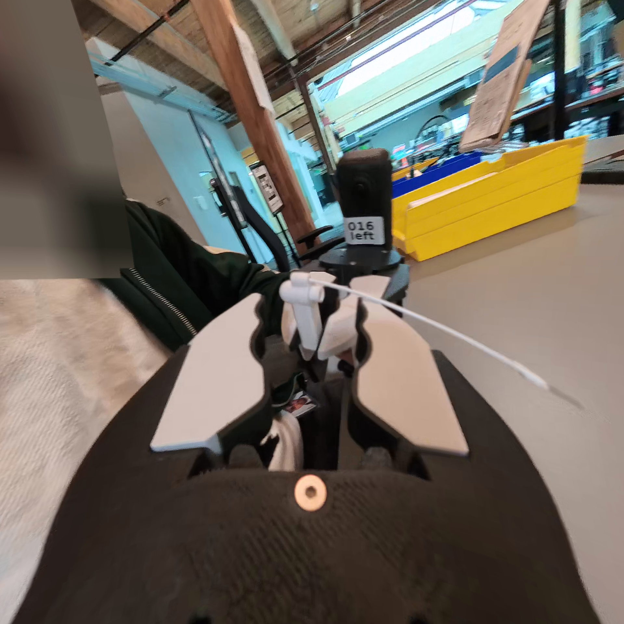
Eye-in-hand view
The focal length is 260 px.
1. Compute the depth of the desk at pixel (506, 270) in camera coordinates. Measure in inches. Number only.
14.0
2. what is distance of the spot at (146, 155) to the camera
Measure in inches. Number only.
142.2
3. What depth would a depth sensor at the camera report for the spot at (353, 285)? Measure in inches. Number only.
7.7
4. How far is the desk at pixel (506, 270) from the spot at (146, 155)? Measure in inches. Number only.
182.7
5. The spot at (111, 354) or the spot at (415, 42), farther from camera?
spot at (415, 42)
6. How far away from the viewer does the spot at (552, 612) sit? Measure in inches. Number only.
1.5
